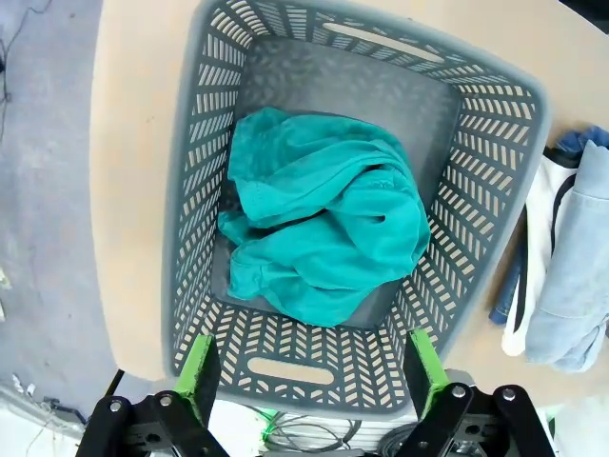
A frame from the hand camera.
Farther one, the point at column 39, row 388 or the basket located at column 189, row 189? The point at column 39, row 388 is further away.
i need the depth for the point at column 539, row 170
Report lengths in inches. Approximately 11.5 inches.
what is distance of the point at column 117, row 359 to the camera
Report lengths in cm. Its depth is about 43.6 centimetres.
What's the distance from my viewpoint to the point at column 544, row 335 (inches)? That's 11.5 inches.
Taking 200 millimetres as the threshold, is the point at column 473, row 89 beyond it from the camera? Yes.
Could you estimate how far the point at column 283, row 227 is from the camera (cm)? 28.4 centimetres from the camera.
